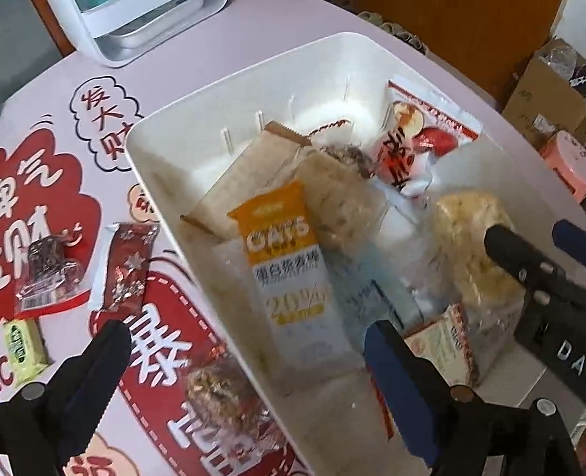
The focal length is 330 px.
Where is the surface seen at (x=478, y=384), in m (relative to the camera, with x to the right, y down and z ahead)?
(0.145, 0.109, 0.207)

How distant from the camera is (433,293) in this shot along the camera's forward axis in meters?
0.23

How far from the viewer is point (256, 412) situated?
213 mm

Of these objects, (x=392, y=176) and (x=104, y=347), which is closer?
(x=104, y=347)

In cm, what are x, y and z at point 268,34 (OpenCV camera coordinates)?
(-2.7, -29.8, 42.1)

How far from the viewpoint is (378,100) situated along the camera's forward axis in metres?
0.32

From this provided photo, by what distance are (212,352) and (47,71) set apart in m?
0.56

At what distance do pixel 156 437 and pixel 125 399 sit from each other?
0.04 meters

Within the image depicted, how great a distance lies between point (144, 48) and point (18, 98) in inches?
10.13

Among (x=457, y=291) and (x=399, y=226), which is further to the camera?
(x=399, y=226)

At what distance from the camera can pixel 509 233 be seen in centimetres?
14.3

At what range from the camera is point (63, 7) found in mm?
279

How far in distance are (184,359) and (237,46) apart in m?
0.40

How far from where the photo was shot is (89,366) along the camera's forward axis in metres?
0.07

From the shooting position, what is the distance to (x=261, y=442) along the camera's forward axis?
215mm

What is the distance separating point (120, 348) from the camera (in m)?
0.10

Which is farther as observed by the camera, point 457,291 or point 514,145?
point 514,145

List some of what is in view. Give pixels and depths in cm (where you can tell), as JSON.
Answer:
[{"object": "bin", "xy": [160, 172]}, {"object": "oat bar", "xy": [290, 269], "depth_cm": 20.1}]
